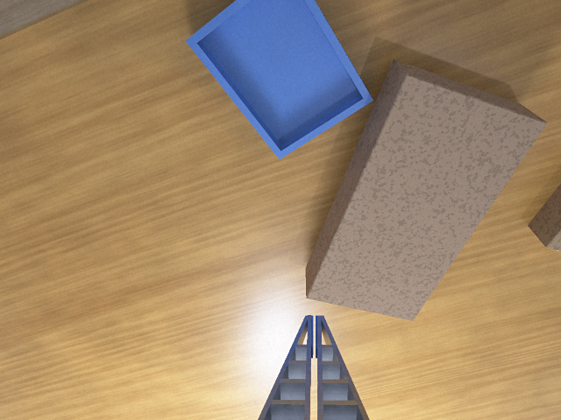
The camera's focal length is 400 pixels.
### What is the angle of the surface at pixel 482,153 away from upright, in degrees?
90

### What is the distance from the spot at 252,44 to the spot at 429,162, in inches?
5

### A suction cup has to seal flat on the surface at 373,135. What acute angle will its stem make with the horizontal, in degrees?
1

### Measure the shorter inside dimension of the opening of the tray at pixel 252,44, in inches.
3

